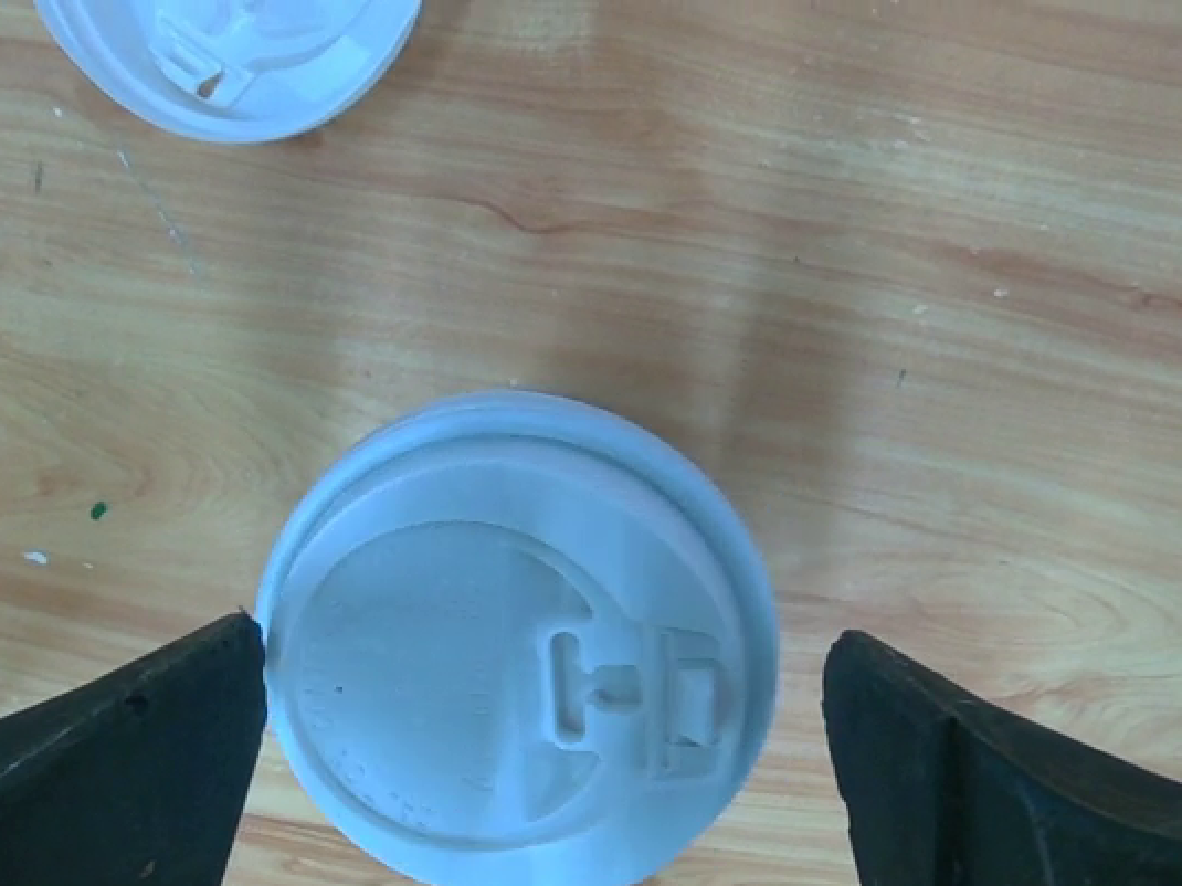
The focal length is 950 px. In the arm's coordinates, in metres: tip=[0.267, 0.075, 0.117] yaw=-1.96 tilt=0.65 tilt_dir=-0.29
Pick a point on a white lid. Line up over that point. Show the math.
White lid: at (522, 619)
Where the gripper would land: (542, 639)
Gap right in the image ≈ 0.000 m
Gap up in the image ≈ 0.009 m
Image right, in the arm's axes = (cos(yaw), sin(yaw)) = (cos(-1.96), sin(-1.96)) = (-0.379, -0.925)
Image up, in the arm's axes = (-sin(yaw), cos(yaw)) = (0.925, -0.379)
Move = gap right × image right + gap up × image up = 0.000 × (-0.379, -0.925) + 0.009 × (0.925, -0.379) = (0.008, -0.003) m
Goal = tip + move = (0.267, 0.075) + (0.008, -0.003) = (0.275, 0.072) m
Length of the move = √(0.008² + (-0.003)²) = 0.009 m
Lined up to begin with (within 0.02 m)? 0.009 < 0.02, so yes
